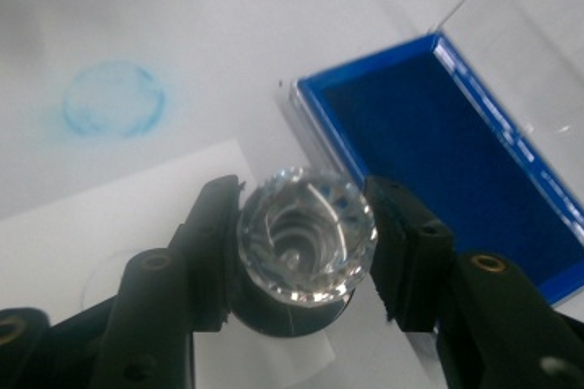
Prompt: How much jaw opening does the round blue imprint require?
Response: 1.8 inches

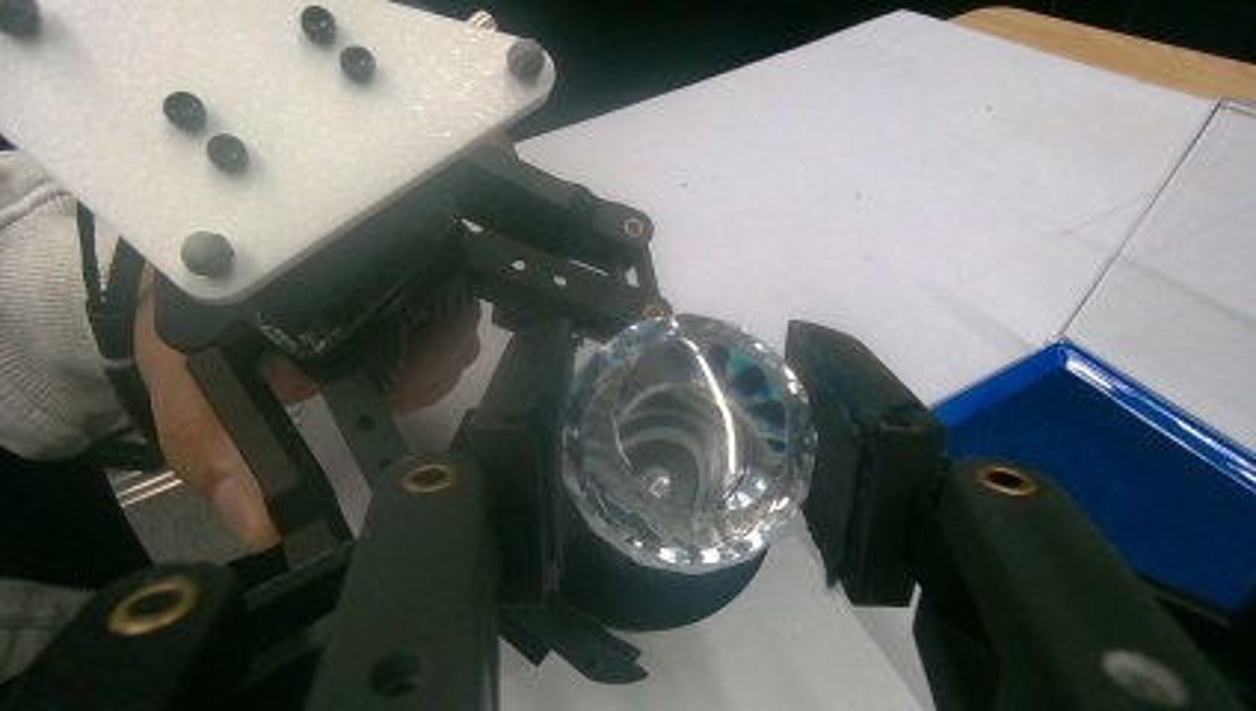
Prompt: How much jaw opening does the faceted crystal knob require?
Response: 1.3 inches

